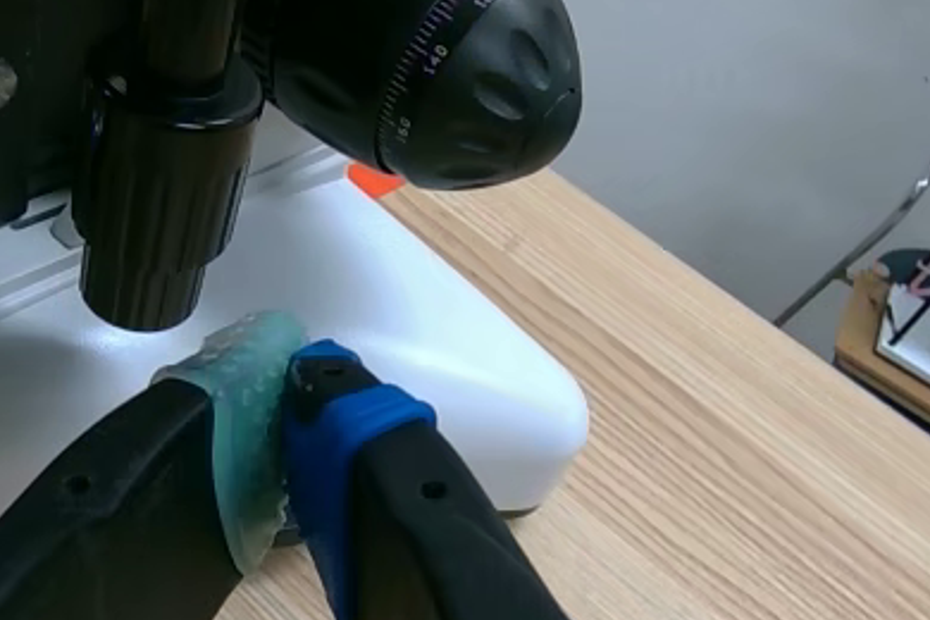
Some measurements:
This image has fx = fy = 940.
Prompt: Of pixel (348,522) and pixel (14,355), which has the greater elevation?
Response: pixel (348,522)

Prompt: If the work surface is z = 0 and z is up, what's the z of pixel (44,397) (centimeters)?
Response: 5.9 centimeters

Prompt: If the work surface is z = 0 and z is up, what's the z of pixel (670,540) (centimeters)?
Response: 0.0 centimeters

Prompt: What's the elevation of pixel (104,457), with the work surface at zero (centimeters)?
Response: 13.1 centimeters

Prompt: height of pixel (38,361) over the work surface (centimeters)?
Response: 6.3 centimeters

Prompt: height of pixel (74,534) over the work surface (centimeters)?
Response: 13.5 centimeters

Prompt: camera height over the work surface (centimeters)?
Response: 20.9 centimeters

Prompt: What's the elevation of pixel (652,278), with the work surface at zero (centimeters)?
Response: 0.0 centimeters

